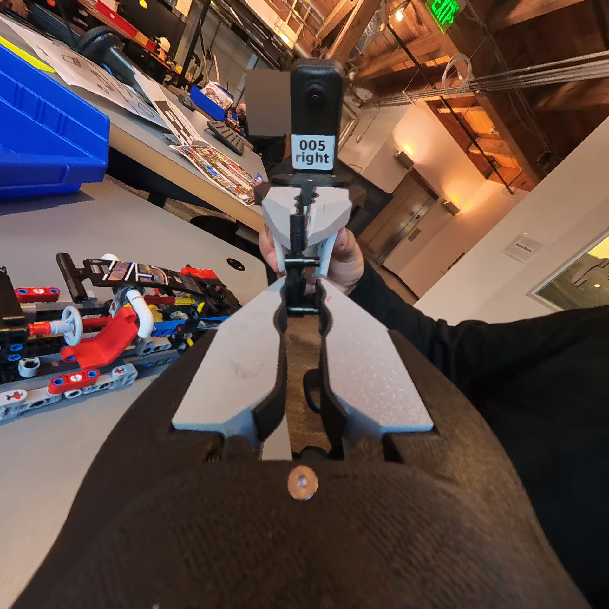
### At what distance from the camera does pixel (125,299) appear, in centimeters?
18cm.

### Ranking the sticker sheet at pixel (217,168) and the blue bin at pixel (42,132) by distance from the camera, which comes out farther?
The sticker sheet.

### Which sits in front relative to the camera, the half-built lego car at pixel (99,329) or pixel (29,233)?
The half-built lego car at pixel (99,329).

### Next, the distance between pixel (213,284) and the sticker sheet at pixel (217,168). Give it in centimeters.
38cm.

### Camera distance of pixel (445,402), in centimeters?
7cm.

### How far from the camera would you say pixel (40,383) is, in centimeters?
15cm.

